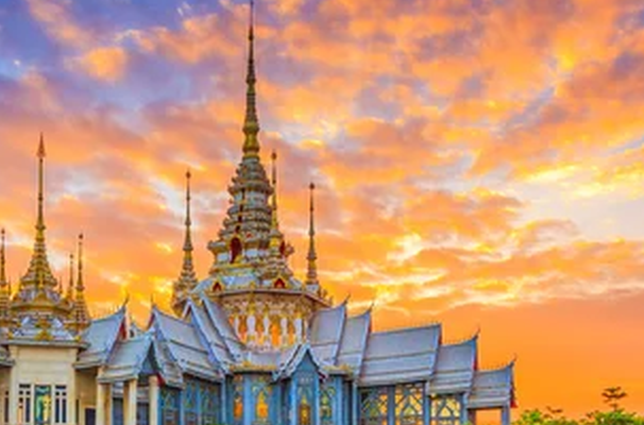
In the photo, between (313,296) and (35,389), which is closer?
(35,389)

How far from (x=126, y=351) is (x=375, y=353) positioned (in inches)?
721

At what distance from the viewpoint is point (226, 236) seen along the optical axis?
6951 centimetres

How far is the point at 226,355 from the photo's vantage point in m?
60.0

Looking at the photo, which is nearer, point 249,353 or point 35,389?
point 35,389

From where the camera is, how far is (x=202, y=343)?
5969 cm

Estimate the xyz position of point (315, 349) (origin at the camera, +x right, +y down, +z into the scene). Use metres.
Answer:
(-0.42, 8.90, 63.67)

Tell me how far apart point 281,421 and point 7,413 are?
17.1 metres

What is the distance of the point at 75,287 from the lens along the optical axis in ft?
224

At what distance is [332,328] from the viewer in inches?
2559

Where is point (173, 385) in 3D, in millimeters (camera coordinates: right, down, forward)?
(-8118, 9479, 53093)

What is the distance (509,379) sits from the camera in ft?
194

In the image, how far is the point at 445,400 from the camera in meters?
60.0

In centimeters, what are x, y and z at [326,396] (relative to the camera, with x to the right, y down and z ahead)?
(26, 1120, 5964)

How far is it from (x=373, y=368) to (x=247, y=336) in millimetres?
8308

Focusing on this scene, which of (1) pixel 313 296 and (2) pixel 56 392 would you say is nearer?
(2) pixel 56 392

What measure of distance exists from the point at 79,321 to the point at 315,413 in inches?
589

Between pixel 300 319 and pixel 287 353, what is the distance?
3939 millimetres

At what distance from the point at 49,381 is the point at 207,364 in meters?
11.2

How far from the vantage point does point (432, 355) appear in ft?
198

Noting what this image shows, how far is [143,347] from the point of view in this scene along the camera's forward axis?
166 feet
